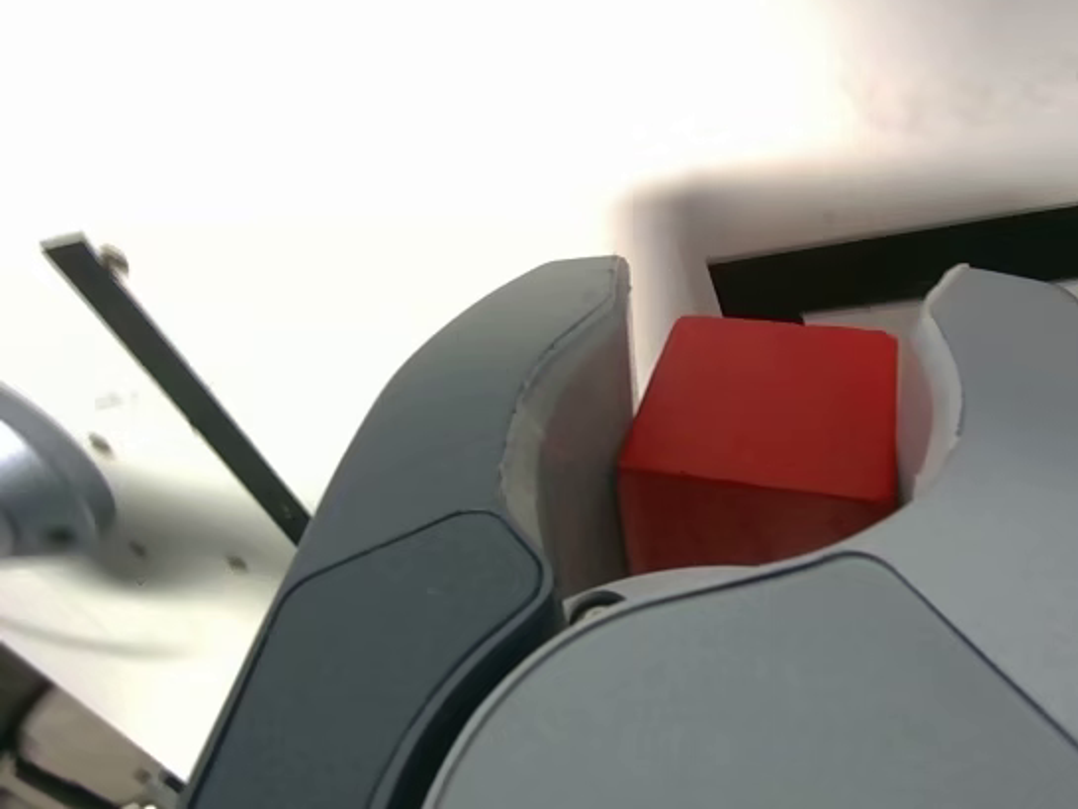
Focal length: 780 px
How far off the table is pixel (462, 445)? It's 3.7 in up.
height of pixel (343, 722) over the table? It's 4.9 in up.
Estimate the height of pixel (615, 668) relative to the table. Its height is 4.6 in.
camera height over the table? It's 5.8 in up.
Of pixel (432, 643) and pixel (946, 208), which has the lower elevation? Pixel (946, 208) is lower.
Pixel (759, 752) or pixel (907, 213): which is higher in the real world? Pixel (759, 752) is higher.
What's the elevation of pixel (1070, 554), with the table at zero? Its height is 4.0 in.
